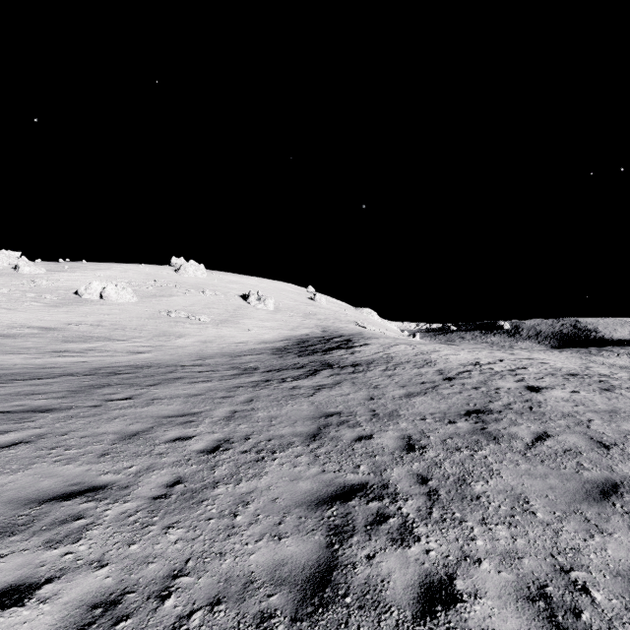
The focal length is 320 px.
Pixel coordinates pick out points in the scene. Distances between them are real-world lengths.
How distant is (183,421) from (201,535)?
191 inches

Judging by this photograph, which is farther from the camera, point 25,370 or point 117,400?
point 25,370

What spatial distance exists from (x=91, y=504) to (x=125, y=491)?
458mm

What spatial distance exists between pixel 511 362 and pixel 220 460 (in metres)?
18.8

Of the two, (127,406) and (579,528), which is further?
(127,406)

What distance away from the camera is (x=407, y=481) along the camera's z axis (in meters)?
5.23

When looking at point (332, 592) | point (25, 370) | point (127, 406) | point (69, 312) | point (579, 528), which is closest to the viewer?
point (332, 592)

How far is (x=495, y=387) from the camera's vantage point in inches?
480

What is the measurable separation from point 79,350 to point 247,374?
16181 mm

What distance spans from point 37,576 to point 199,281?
7008 centimetres

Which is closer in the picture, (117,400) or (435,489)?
(435,489)

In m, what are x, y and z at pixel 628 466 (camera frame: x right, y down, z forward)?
(5.72, 2.75, 5.74)

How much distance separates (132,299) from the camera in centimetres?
4559

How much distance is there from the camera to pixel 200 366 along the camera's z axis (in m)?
18.6

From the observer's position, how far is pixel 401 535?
3914 millimetres

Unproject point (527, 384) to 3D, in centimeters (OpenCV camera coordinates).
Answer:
(866, 283, 1286)

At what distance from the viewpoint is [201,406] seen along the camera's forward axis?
9.88 m

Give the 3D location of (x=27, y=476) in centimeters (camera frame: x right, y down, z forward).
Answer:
(-475, 267, 520)

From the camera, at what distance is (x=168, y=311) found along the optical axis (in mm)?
43938

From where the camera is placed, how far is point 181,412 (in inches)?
358

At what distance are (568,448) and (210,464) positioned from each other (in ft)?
23.8

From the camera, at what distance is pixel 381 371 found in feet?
52.7

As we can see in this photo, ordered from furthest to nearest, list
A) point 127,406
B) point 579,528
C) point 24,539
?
point 127,406 → point 579,528 → point 24,539
